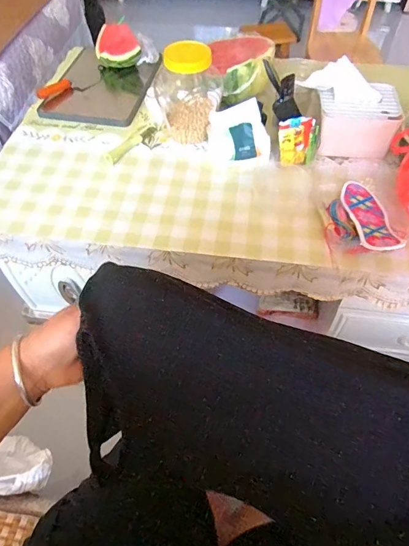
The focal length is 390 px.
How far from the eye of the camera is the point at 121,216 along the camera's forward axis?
0.779 metres

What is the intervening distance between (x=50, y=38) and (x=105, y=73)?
67.2 centimetres

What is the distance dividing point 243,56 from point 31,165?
55.7cm

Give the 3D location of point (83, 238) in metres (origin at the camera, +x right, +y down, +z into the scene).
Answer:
(-0.231, -0.066, 0.736)

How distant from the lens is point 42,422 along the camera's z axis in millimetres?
919

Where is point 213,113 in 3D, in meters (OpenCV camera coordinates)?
(0.020, -0.352, 0.852)

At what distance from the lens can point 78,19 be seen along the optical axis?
1.721m

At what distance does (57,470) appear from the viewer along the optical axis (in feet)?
3.005

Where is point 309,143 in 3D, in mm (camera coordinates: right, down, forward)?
(227, -281, 842)

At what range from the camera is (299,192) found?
2.596ft

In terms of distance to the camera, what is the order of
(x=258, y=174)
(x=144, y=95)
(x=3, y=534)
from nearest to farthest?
(x=3, y=534) < (x=258, y=174) < (x=144, y=95)

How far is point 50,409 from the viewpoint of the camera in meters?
0.933

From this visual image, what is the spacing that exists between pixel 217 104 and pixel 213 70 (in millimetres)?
87

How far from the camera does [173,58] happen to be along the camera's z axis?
0.799 meters

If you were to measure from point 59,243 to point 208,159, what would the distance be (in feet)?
1.256

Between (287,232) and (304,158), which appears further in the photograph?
(304,158)

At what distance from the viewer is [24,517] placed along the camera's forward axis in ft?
1.832

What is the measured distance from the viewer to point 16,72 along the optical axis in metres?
1.337

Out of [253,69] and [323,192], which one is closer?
[323,192]

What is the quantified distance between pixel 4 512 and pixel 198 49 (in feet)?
2.914

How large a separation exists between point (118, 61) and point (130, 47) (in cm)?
4.8

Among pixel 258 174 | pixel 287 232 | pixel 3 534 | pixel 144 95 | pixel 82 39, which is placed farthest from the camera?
pixel 82 39

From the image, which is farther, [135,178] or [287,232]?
[135,178]
